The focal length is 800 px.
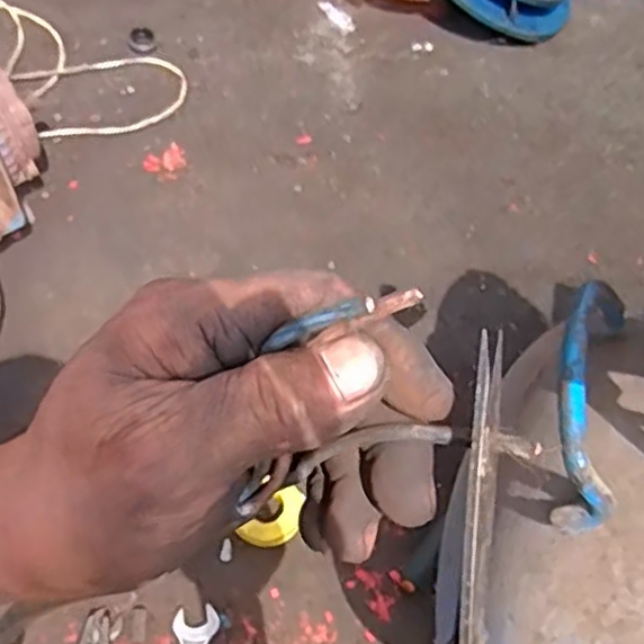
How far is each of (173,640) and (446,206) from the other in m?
0.648

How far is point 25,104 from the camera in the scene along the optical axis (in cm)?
96.1

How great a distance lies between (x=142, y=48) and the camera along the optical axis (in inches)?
47.87

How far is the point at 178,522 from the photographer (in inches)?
7.38

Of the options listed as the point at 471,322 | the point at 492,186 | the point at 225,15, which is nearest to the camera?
the point at 471,322

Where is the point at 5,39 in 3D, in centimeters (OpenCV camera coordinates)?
(-46.6, -41.3, 120.3)

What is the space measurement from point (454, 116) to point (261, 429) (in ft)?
3.639

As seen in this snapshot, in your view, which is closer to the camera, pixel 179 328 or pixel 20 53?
pixel 179 328

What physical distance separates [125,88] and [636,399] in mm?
948

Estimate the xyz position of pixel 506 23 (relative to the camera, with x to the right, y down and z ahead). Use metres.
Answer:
(0.297, -0.480, 1.332)

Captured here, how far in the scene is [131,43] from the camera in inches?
48.10

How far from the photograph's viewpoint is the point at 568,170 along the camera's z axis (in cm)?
120.1

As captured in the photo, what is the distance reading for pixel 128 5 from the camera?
129.2cm

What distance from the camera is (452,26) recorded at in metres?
1.370

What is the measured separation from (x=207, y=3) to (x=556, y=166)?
612 millimetres

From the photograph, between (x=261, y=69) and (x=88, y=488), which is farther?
(x=261, y=69)

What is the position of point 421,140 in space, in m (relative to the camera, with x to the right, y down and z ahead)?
(0.142, -0.257, 1.162)

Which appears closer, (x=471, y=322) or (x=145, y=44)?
(x=471, y=322)

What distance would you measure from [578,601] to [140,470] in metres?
0.285

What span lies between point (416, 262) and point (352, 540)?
2.829ft

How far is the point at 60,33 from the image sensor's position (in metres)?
1.229

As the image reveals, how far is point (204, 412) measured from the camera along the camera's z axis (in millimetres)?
187

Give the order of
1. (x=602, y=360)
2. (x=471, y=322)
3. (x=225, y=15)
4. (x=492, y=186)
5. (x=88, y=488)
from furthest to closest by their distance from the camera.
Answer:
(x=225, y=15), (x=492, y=186), (x=471, y=322), (x=602, y=360), (x=88, y=488)
